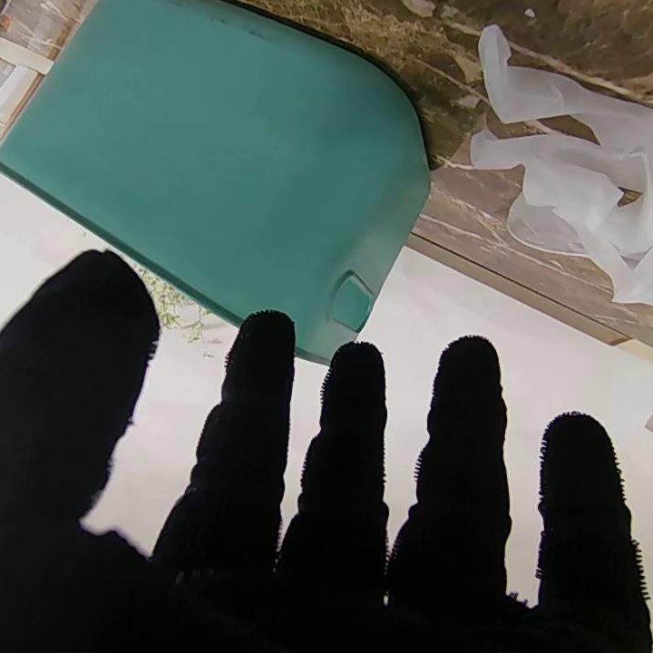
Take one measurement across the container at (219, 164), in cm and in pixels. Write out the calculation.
Real span ≈ 14.4 cm
Opposite edges: (154, 274), (313, 34)
Apparent span = √((313 − 154)² + (274 − 34)²) = 288 px
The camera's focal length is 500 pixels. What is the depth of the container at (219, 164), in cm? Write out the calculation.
Depth = focal length × real span ÷ apparent span = 500 × 14.4 ÷ 288 = 25.0 cm
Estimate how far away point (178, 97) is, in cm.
26.1
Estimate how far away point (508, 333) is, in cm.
54.7
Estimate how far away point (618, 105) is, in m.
0.180
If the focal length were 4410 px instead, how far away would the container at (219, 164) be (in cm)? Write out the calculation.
Depth = focal length × real span ÷ apparent span = 4410 × 14.4 ÷ 288 = 220.5 cm
